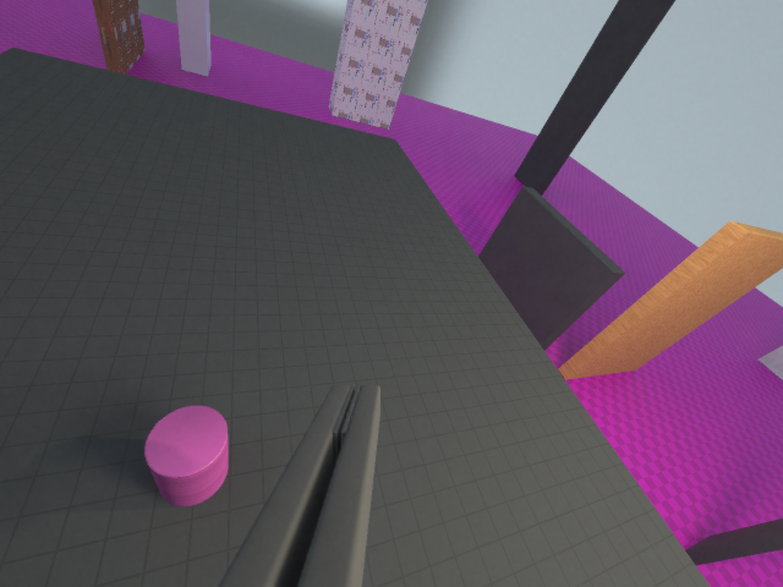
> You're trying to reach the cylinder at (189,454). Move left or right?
Left, no doubt.
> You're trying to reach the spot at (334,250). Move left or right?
Left, no doubt.
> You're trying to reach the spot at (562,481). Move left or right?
Right, no doubt.
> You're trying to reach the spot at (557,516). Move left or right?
Right, no doubt.
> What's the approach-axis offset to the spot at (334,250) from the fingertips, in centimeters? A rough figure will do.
I'd say 21 cm.
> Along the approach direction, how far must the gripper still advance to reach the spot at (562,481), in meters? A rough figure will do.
Approximately 0.10 m.
